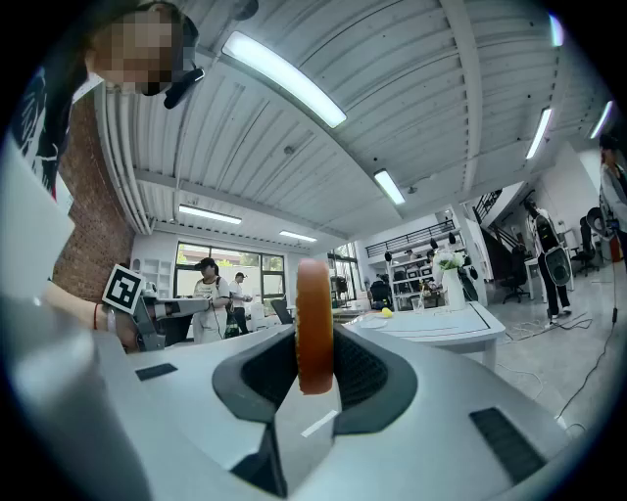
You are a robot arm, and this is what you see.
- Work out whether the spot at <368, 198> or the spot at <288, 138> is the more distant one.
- I think the spot at <368, 198>.
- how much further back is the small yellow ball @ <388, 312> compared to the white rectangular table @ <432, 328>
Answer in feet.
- Just about 1.3 feet.
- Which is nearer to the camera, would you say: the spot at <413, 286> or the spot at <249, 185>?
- The spot at <249, 185>, I think.
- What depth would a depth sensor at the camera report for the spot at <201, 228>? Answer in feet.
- Around 11.3 feet.
